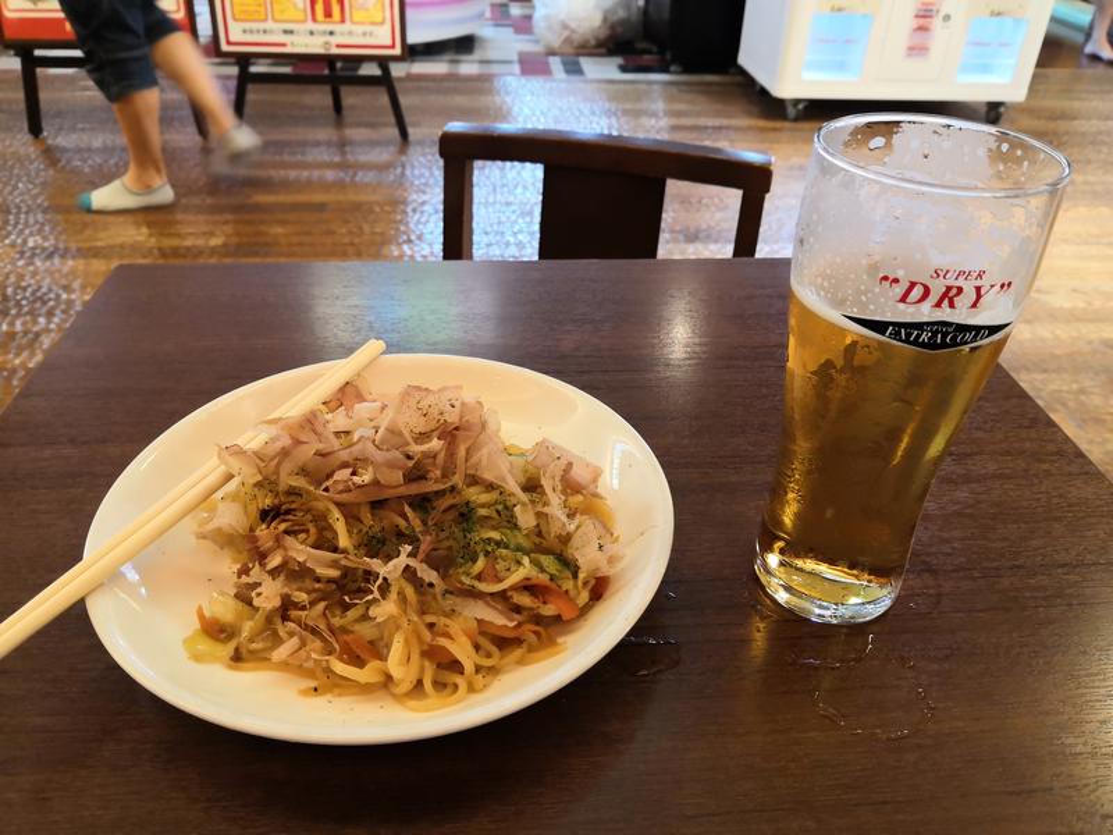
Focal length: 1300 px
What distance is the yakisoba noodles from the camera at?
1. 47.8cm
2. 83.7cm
1
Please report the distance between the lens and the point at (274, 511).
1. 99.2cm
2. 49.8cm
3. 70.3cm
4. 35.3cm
2
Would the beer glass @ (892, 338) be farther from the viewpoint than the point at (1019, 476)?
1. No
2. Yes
1
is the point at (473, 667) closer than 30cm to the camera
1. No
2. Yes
1
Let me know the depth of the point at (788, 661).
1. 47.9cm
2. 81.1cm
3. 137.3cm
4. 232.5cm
1
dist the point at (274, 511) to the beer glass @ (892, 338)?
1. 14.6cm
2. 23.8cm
2
